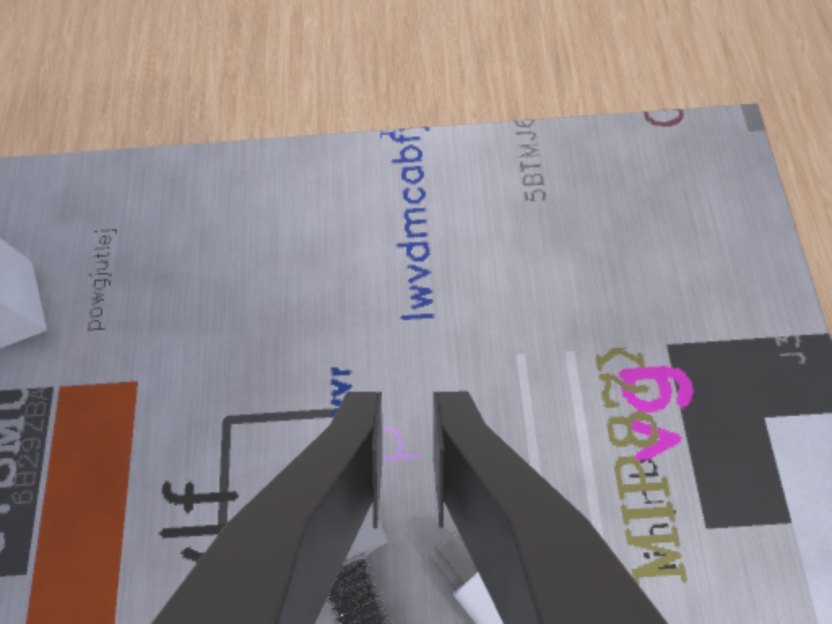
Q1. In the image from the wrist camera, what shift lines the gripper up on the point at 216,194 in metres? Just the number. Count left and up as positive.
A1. [0.086, 0.050]

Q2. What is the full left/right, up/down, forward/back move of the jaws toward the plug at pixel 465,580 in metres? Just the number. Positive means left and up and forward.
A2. [-0.020, -0.074, 0.036]

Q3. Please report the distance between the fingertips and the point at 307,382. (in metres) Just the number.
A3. 0.101

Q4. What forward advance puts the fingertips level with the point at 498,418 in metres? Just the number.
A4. 0.079

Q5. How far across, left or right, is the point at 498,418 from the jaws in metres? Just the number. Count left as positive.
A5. -0.035

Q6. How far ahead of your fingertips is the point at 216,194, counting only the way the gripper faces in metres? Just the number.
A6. 0.143

